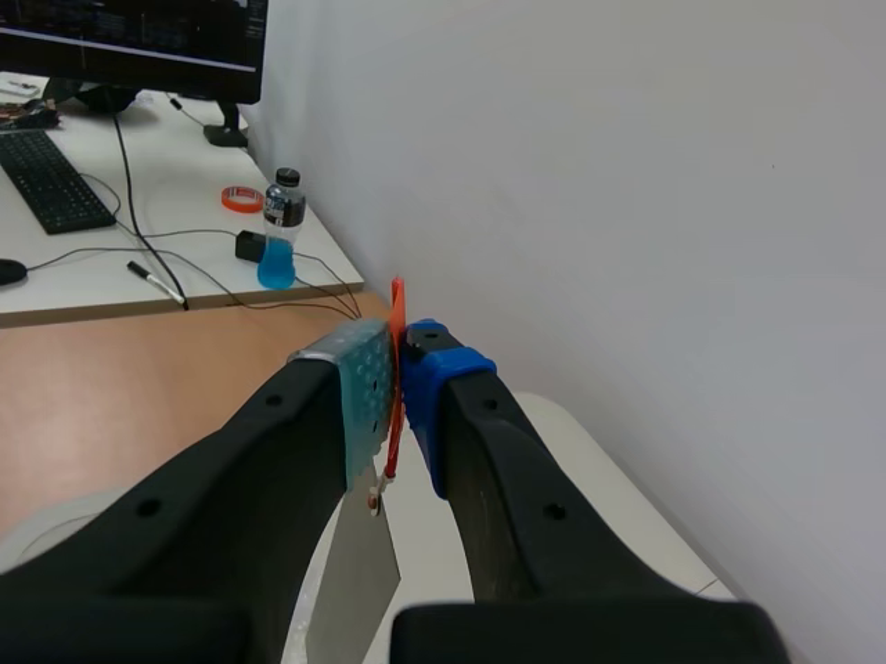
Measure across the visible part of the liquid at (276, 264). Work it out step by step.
Actual size ≈ 9.4 cm
Opposite edges: (276, 238), (276, 288)
Apparent size = 288 − 238 = 50 px
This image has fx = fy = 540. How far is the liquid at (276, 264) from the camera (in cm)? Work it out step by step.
Distance = focal length × actual size ÷ apparent size = 540 × 9.4 ÷ 50 = 101.5 cm
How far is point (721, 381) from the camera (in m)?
0.565
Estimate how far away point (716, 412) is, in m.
0.576
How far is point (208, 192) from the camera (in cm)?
122.2
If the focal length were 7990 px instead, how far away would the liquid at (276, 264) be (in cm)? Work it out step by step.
Distance = focal length × actual size ÷ apparent size = 7990 × 9.4 ÷ 50 = 1502.1 cm
